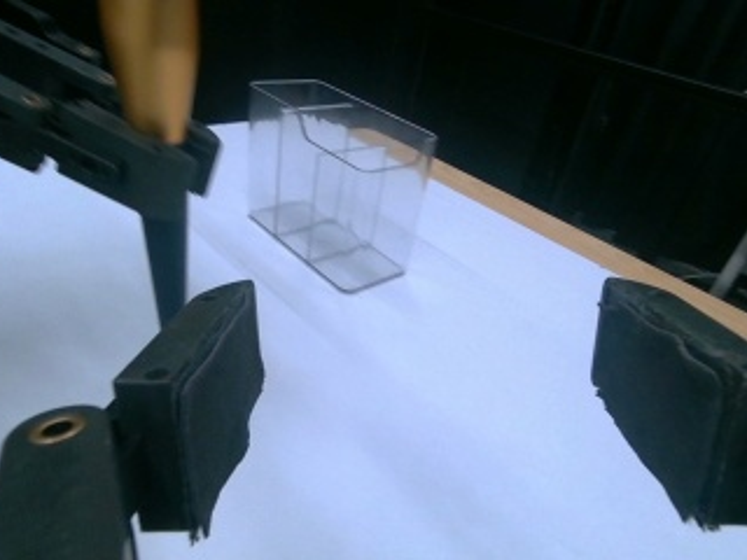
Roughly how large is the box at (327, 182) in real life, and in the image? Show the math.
Physical size ≈ 12.6 cm
Edges: (308, 265), (348, 94)
Size in pixels = √((348 - 308)² + (265 - 94)²) = 176 px
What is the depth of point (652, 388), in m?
0.079
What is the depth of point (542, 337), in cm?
33.2
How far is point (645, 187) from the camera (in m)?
1.875
